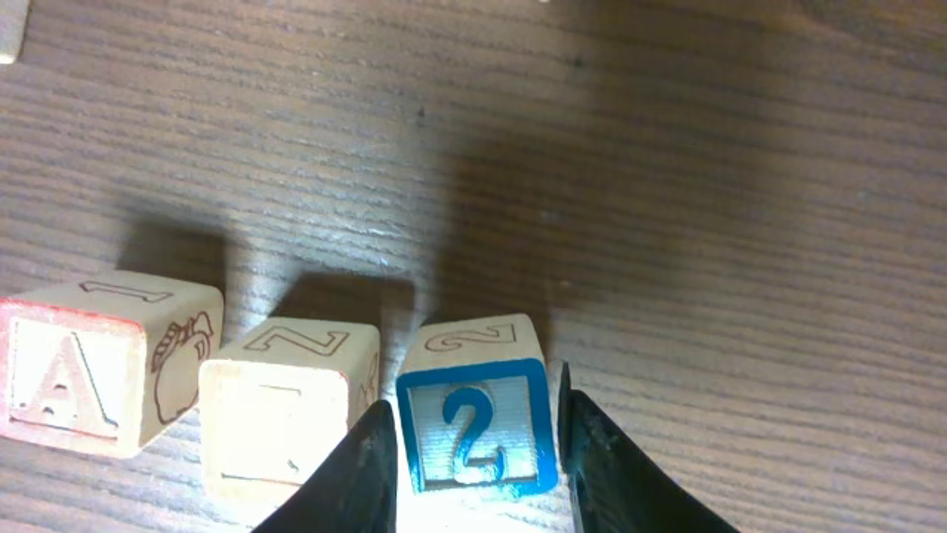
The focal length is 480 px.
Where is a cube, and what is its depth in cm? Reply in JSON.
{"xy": [471, 387], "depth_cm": 9.3}
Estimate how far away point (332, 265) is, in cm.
12.0
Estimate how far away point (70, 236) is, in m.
0.121
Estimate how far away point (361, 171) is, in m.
0.116
